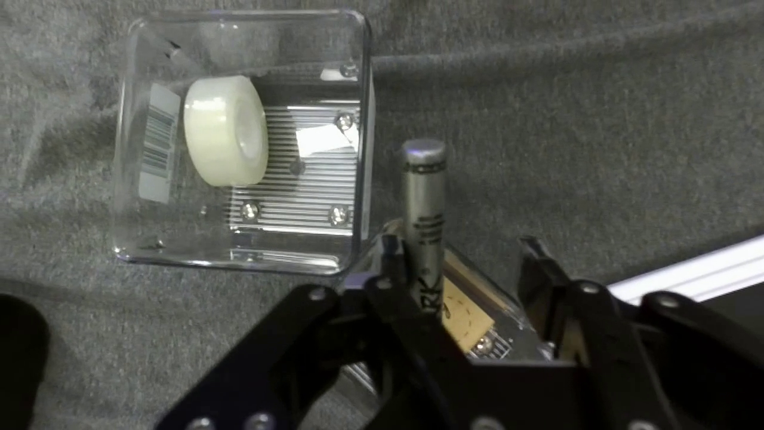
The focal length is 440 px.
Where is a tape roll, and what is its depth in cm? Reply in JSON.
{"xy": [227, 131], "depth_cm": 20.0}
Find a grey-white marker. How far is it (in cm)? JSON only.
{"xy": [425, 197], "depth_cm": 14.4}
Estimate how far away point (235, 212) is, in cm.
24.7
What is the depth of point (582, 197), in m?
0.24
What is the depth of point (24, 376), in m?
0.24
